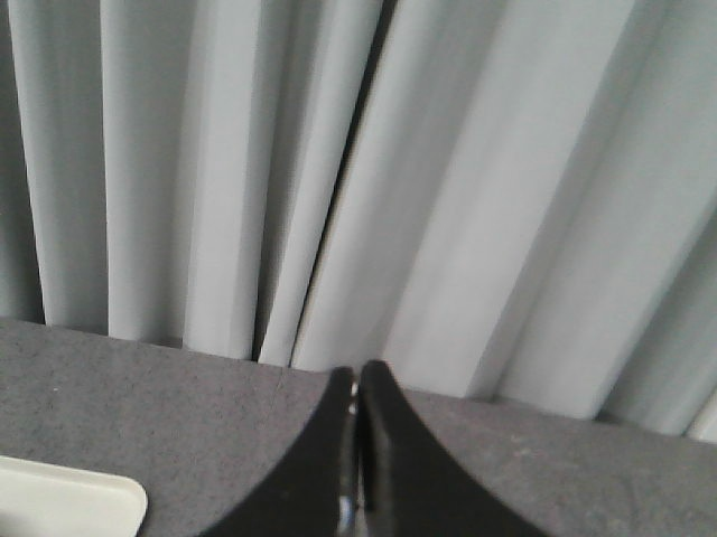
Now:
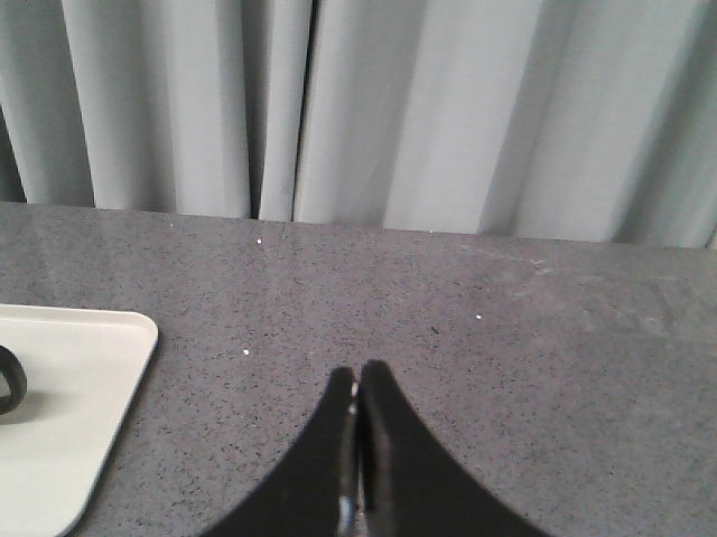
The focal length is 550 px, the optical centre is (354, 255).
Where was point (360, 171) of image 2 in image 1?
[359, 328]
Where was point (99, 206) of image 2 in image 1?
[111, 335]
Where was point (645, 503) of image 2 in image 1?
out of view
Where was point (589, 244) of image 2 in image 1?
[571, 421]
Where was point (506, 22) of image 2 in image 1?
[505, 228]
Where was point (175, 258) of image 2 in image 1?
[173, 406]
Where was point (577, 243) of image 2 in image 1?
[559, 418]
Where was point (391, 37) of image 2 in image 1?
[399, 223]
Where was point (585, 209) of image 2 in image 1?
[569, 387]
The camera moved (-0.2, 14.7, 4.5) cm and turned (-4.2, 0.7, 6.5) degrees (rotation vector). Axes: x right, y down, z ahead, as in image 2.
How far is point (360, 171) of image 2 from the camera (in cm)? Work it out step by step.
Match in image 1: (359, 328)
Lens distortion: small
Corrected for the turn = (359, 328) rotated by (4.2, -0.7, -6.5) degrees = (358, 287)
Parallax in y = 287 − 171 = 116 px
Pixels from centre = 287 − 255 = 32 px
Depth = (focal length × move down − pixels from centre × move ahead) ÷ parallax = (550 × 14.7 − 32 × 4.5) ÷ 116 = (8085 − 144) ÷ 116 = 7941 ÷ 116 = 68.5 cm
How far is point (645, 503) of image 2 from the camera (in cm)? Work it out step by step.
Match in image 1: out of view, so can't triangulate
Depth ≈ 40.1 cm
